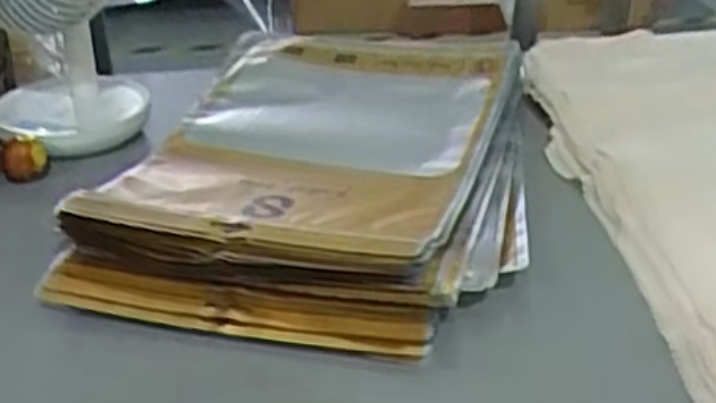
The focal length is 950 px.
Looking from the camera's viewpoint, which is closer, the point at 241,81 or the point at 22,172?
the point at 22,172

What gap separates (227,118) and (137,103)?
0.077m

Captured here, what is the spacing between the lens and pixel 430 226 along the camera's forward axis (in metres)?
0.606

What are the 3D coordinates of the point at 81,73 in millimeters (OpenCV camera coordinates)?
(-248, -115, 841)

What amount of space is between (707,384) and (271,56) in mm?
489

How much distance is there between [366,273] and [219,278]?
3.53 inches

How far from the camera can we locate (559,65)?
85.1 centimetres

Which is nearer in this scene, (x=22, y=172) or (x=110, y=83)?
(x=22, y=172)

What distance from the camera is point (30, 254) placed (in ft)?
2.270

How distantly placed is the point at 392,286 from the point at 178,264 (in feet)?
0.440

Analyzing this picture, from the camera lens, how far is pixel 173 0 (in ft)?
8.450

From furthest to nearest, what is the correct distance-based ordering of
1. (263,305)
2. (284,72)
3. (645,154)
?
(284,72) > (645,154) > (263,305)

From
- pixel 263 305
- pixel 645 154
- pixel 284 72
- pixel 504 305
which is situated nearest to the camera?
pixel 263 305

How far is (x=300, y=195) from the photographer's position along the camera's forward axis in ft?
2.191

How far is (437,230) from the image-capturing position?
0.598 meters

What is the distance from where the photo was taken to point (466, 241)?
611 mm

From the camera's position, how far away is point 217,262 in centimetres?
57.1

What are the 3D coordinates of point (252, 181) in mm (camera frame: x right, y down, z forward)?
(-76, -14, 683)

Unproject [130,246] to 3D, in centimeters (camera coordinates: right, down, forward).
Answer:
(-14.3, 2.8, 58.9)

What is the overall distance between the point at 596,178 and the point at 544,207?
59mm

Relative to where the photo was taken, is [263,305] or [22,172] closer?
[263,305]

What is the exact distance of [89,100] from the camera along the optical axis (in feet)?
2.654

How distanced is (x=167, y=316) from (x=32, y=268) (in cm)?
18.0
